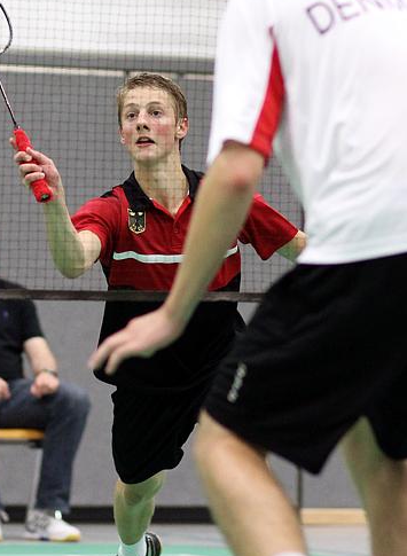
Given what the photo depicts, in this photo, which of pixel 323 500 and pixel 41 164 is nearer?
pixel 41 164

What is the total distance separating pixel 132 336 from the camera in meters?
4.36

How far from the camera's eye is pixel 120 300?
8596 mm

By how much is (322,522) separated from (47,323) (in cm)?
210

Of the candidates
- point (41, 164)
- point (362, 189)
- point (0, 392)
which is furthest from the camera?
point (0, 392)

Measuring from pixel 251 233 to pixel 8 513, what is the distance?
764 centimetres

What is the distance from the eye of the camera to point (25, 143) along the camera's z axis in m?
7.25

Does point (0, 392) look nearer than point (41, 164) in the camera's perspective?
No

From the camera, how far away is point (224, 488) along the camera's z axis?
432cm

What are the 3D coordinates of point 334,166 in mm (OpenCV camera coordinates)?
(220, -187, 4334)

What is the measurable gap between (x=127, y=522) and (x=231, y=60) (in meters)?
4.21

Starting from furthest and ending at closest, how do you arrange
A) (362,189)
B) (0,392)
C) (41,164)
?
(0,392)
(41,164)
(362,189)

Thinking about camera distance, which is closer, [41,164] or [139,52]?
[41,164]

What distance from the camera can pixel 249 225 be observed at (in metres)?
8.10

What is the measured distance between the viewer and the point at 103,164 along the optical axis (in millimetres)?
15083

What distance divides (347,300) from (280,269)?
10290mm

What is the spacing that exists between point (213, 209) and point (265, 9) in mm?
359

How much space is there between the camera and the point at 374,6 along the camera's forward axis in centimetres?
441

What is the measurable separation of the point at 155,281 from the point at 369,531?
12.6ft

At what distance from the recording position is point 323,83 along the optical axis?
4.30 metres

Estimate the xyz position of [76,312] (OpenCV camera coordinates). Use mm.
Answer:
(-774, 209, 15648)

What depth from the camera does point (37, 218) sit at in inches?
597

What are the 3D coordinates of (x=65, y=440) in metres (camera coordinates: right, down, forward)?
(-0.73, 0.87, 13.75)
